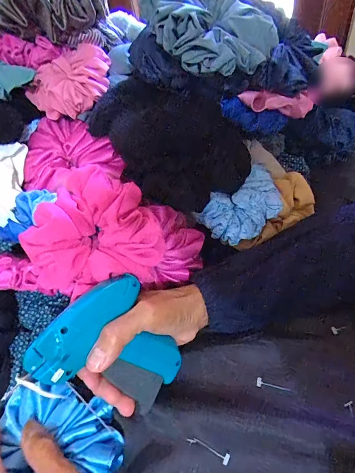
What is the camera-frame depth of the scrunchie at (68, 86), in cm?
37.5
